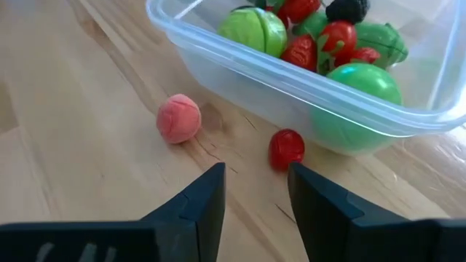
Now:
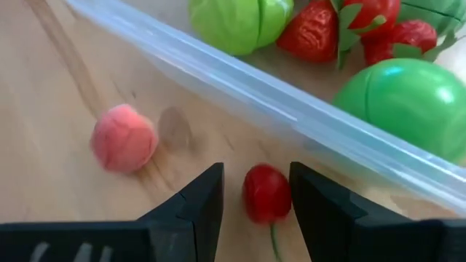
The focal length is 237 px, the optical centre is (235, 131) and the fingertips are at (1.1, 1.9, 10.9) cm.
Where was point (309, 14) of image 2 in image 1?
[297, 42]
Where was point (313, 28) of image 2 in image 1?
[300, 50]
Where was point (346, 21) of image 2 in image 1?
[320, 46]
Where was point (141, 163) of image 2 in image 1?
[191, 133]
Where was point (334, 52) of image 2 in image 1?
[315, 66]
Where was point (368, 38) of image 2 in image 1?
[337, 57]
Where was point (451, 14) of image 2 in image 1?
[392, 46]
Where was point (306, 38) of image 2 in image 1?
[295, 57]
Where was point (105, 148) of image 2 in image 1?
[169, 119]
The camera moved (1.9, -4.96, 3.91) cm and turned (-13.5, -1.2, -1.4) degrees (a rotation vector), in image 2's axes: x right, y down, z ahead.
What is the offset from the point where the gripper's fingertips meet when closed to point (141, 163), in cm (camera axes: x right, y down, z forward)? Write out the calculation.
In image 1: (191, 133)
Lens distortion: small
With the camera's turn undone = (191, 133) rotated by (13.5, 1.2, 1.4) degrees = (196, 75)
Shift in y = 75 - 163 = -88 px
Pixels from centre = 75 - 131 = -56 px
Depth = (focal length * move down - pixels from centre * move ahead) / shift = (237 * (-4.96) - (-56) * 3.91) / (-88) = (-1175.52 - (-218.96)) / (-88) = -956.56 / (-88) = 10.9 cm
Right of the camera = (x - centre x) * depth / focal length = (141 - 235) * 10.9 / 237 = -4.3 cm
Down from the camera = (y - centre y) * depth / focal length = (163 - 131) * 10.9 / 237 = 1.5 cm
From the fingertips = (right, down, depth) - fingertips = (-4.3, 1.5, 10.9) - (1.1, 1.9, 10.9) = (-5.4, -0.4, 0.0) cm
Is that point where the fingertips would close? no
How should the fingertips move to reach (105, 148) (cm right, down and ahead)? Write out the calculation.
In image 1: (169, 119)
Lens distortion: small
With the camera's turn undone = (169, 119) rotated by (13.5, 1.2, 1.4) degrees = (173, 60)
Shift in y = 60 - 148 = -88 px
Pixels from centre = 60 - 131 = -71 px
Depth = (focal length * move down - pixels from centre * move ahead) / shift = (237 * (-4.96) - (-71) * 3.91) / (-88) = (-1175.52 - (-277.61)) / (-88) = -897.91 / (-88) = 10.2 cm
Right of the camera = (x - centre x) * depth / focal length = (105 - 235) * 10.2 / 237 = -5.6 cm
Down from the camera = (y - centre y) * depth / focal length = (148 - 131) * 10.2 / 237 = 0.7 cm
From the fingertips = (right, down, depth) - fingertips = (-5.6, 0.7, 10.2) - (1.1, 1.9, 10.9) = (-6.7, -1.2, -0.7) cm
Is that point where the fingertips would close? no
